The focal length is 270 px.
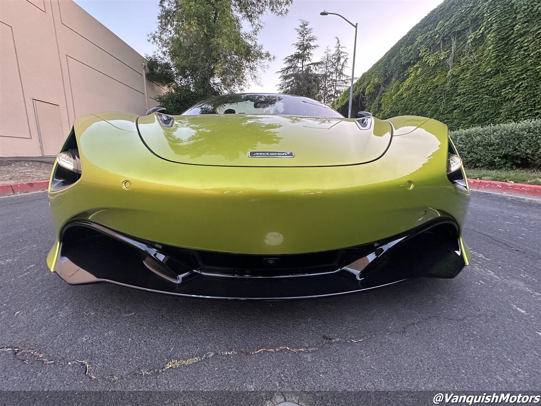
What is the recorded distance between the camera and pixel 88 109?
11.3 metres

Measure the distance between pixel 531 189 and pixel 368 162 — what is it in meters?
4.84

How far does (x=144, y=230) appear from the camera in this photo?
959 mm

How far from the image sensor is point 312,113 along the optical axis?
7.19 ft

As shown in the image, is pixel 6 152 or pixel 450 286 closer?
pixel 450 286

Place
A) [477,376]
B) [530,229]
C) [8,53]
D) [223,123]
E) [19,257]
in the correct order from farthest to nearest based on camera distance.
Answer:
[8,53] > [530,229] > [19,257] > [223,123] > [477,376]

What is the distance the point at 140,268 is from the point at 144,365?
1.10 feet

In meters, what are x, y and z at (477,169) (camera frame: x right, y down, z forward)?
(4.76, -0.76, 6.15)

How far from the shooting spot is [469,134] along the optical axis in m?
6.40

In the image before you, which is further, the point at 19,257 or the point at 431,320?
the point at 19,257

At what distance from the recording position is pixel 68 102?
32.5 feet

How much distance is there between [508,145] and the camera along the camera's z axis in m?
5.53

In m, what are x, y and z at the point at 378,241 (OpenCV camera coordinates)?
(0.41, 0.15, 1.02)

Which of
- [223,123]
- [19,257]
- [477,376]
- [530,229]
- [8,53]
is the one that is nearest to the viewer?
[477,376]

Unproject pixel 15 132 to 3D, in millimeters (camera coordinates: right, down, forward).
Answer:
(-7302, -2011, 7633)

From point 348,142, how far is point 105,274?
3.74 ft

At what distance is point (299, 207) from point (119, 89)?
637 inches

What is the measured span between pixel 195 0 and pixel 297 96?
12658 mm

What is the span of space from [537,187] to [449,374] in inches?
189

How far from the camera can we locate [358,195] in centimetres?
94

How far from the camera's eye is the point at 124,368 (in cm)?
93

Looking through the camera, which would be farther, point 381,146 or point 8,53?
point 8,53

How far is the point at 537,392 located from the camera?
0.86 meters
